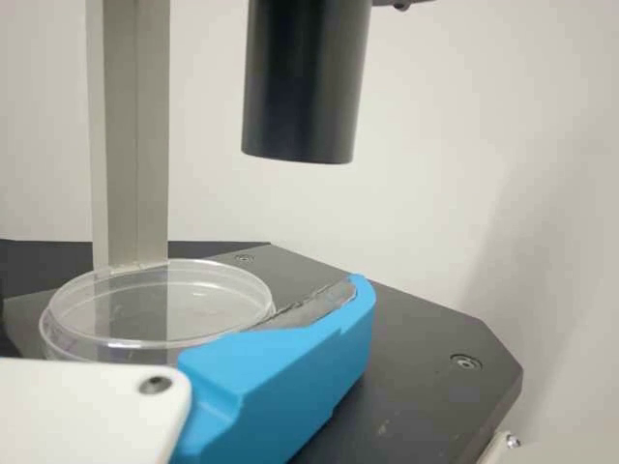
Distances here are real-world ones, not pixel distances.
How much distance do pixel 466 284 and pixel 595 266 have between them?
0.321ft

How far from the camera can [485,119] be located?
13.41 inches

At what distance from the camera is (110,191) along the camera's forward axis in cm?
24.7

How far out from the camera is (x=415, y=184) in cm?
39.5

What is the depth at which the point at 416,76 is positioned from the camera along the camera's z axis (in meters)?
0.38

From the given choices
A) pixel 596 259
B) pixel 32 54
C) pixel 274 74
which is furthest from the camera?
pixel 32 54

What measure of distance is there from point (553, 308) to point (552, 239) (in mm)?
51

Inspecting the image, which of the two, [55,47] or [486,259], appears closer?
[486,259]

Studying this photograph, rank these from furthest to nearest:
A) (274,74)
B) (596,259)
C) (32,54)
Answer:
(32,54) > (596,259) > (274,74)

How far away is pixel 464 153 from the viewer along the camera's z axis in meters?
0.36

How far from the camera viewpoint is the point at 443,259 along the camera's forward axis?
1.249ft

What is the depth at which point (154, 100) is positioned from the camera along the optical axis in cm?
25.2

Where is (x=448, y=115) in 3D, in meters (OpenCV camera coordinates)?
(0.118, -0.099, 0.363)

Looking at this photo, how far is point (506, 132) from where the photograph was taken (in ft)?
1.08

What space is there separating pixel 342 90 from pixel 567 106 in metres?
0.23

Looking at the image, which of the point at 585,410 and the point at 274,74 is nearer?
the point at 274,74

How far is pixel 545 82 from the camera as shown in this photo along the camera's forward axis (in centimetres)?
30.6

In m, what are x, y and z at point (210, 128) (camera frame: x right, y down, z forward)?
(-0.149, -0.154, 0.631)

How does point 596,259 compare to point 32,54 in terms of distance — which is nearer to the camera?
point 596,259

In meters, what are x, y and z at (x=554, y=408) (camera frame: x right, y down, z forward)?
(0.186, 0.135, 0.324)

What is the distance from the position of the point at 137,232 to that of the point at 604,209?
0.31m

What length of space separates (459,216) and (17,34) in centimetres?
81.1

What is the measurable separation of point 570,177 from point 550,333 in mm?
115
